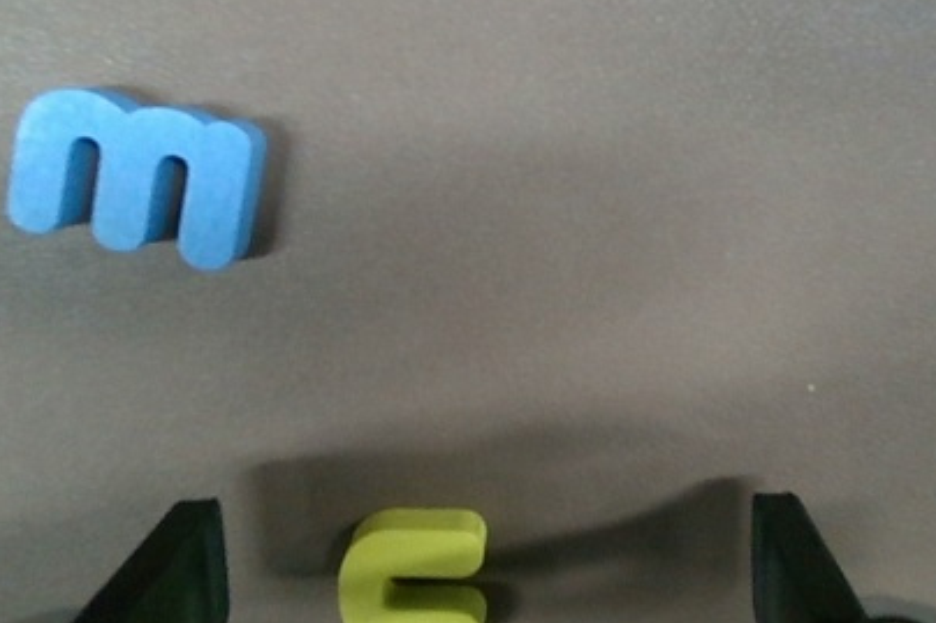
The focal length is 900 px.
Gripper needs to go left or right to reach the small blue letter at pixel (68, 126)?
left
